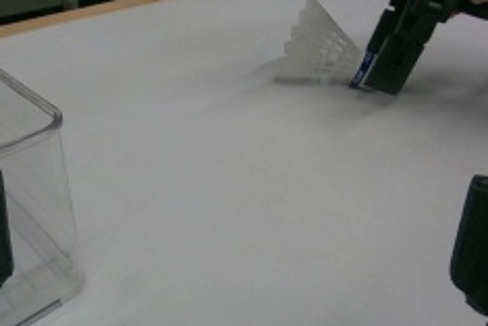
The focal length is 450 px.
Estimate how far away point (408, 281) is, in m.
0.193
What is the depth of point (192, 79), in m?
0.352
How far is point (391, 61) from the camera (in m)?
0.300
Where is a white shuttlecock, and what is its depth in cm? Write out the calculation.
Location: (322, 52)
Edge pixels: (291, 34), (356, 67)
Span in pixels = sqrt((356 - 291)**2 + (67 - 34)**2) = 73 px
Real span ~ 5.6 cm
Depth = focal length * real span / span in pixels = 450 * 5.6 / 73 = 34.5 cm
